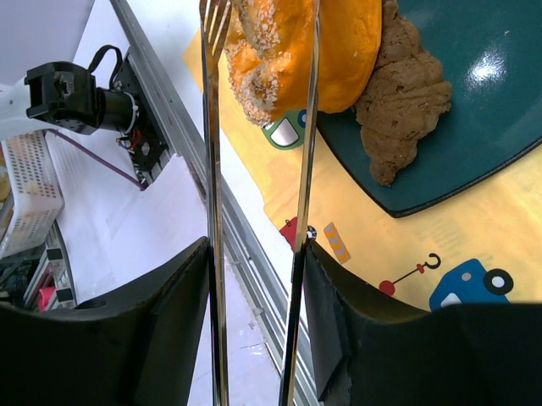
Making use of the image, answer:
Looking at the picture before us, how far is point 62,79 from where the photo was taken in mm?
433

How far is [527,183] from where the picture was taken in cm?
21.8

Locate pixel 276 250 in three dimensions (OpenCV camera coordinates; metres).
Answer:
(0.006, 0.047, 0.363)

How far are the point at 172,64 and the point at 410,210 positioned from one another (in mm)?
407

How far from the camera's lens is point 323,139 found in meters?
0.303

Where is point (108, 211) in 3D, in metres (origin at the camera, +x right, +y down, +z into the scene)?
(-0.310, 0.006, 0.629)

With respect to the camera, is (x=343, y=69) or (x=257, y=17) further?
(x=343, y=69)

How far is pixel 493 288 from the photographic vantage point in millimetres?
233

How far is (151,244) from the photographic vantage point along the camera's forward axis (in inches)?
20.75

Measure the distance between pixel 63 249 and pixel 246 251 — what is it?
0.604m

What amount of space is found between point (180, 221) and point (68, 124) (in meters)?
0.204

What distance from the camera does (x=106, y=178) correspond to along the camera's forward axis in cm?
63.6

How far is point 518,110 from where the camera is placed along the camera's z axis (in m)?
0.211

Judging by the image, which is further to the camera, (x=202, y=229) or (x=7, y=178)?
(x=7, y=178)

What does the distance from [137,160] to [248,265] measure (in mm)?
287

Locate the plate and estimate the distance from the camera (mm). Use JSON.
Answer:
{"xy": [483, 118], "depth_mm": 226}

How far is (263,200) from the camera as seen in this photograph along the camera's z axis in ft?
1.225

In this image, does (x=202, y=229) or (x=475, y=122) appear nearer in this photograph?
(x=475, y=122)
